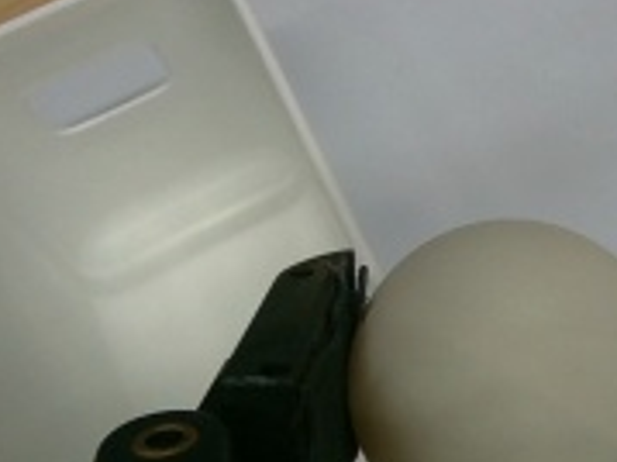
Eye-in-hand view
Please report the distance between the lens and point (63, 284). Use cm. Tell me briefly.
Around 26.9 centimeters.
Measure how far point (615, 56) and point (401, 156) are from each other. Use cm. Tell me briefly.
~9.1 centimeters
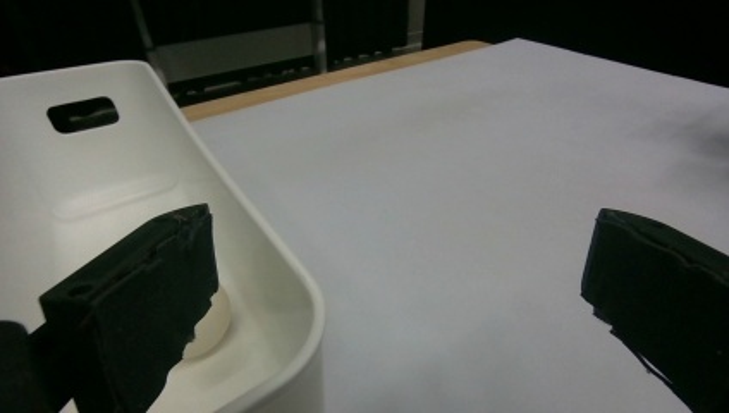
Please report the distance between the lens and point (159, 257). Use cm. Tell me briefly.
Around 6.7 centimeters.
Measure how far point (318, 31) and point (597, 332) are from each other. Use cm. Tell me briefly.
~192.8 centimeters
